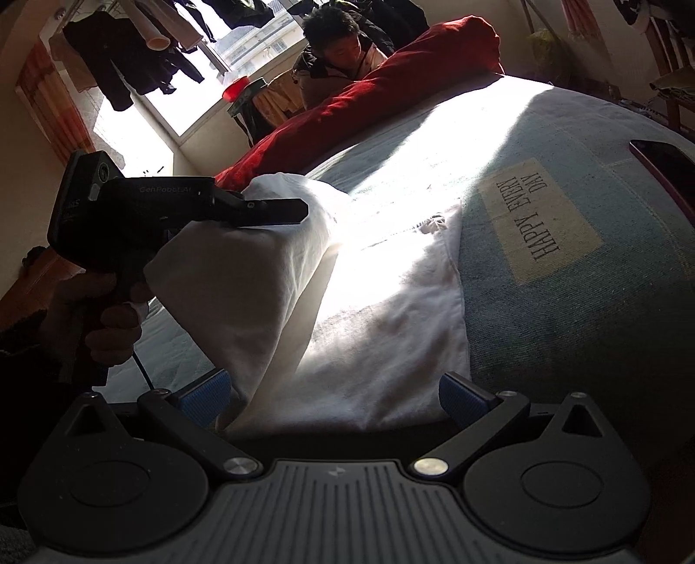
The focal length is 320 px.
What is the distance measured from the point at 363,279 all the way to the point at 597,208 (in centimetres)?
21.4

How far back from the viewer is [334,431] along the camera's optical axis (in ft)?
0.674

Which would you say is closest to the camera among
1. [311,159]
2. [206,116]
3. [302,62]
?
[311,159]

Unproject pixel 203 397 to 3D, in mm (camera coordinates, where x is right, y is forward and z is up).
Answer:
(-48, 105, -35)

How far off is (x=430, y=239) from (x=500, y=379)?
0.144 metres

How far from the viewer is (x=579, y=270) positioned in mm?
174

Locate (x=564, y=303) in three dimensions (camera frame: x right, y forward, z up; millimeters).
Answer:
(143, 170, -2)

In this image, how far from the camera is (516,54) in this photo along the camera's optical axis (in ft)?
4.900

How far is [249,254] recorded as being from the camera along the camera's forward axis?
0.194m

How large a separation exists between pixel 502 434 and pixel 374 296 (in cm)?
19.9

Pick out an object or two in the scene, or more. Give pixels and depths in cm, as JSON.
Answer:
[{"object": "white garment", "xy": [391, 330], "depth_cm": 23.3}, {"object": "bed", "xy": [586, 326], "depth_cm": 15.3}, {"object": "red pillow", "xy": [369, 104], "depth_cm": 71.1}, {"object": "person", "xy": [335, 48], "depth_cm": 86.9}]

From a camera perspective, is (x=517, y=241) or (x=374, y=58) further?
(x=374, y=58)

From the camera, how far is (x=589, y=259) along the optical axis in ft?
0.571

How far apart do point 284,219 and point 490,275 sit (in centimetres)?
15.2

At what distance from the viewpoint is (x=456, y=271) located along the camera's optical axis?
0.228 m

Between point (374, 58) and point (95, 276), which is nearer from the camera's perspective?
point (95, 276)

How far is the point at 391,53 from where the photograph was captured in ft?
3.771

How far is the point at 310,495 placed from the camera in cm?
5.0
